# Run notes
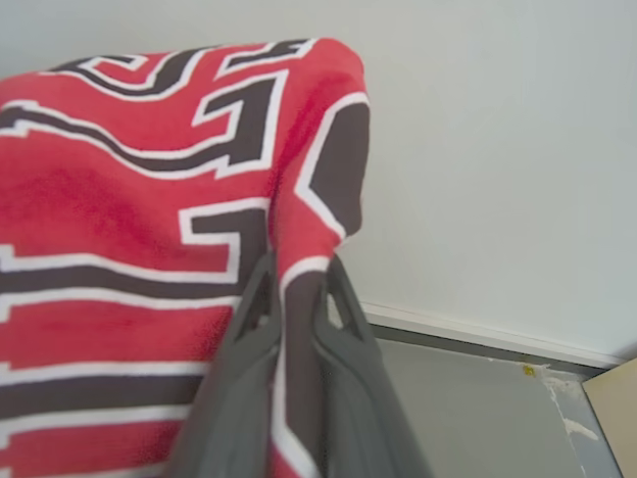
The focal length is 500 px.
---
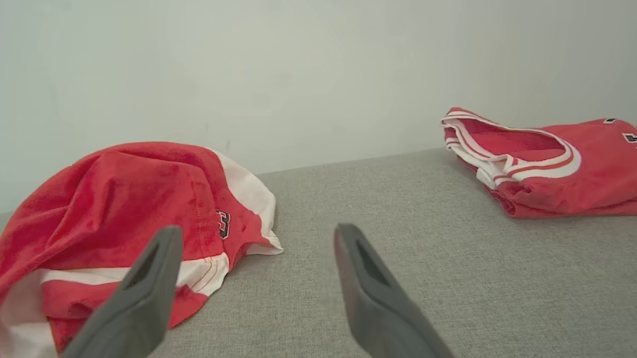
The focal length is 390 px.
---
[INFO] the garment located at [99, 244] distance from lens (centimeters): 23.5
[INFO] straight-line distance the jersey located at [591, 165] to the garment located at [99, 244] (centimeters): 36.4
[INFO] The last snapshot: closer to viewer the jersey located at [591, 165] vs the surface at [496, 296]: surface at [496, 296]
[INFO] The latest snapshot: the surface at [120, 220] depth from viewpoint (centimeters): 24.8
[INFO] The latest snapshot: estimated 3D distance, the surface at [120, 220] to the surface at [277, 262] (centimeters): 11.6
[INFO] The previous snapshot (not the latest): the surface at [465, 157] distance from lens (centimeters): 42.4
